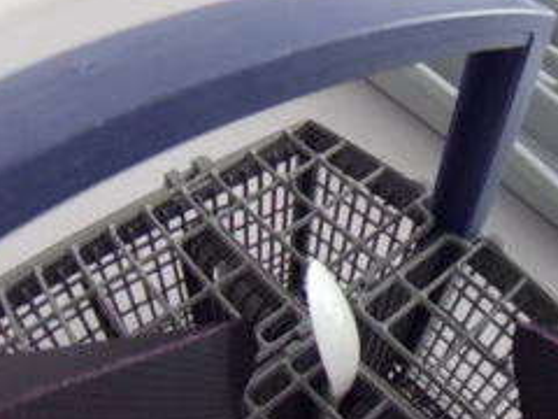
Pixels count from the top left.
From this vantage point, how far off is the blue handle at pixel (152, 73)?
5.4 cm.
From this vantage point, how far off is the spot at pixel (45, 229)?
32.1 cm.
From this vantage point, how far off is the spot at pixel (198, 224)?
17.5 cm.
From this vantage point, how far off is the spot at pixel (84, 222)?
32.6 cm.
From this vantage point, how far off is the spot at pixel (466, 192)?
15.5 cm.
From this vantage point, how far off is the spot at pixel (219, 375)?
9.8 cm.
